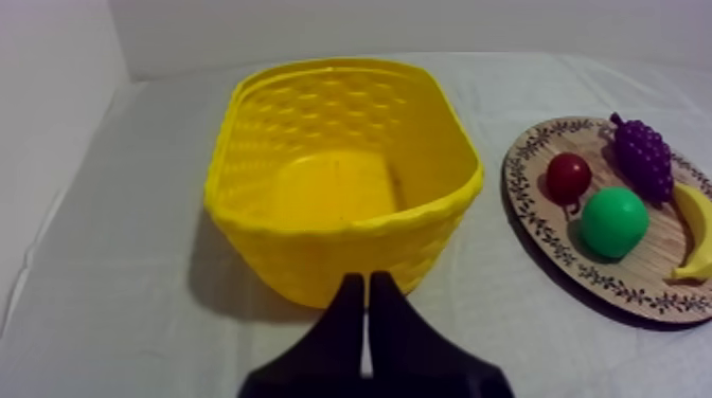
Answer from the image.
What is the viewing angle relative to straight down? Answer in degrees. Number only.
46
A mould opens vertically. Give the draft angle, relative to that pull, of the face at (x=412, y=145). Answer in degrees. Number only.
15
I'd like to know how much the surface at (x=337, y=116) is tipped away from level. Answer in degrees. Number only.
82
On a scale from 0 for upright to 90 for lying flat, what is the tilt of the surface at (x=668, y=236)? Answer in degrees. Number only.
89
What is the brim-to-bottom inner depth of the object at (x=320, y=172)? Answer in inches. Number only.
4
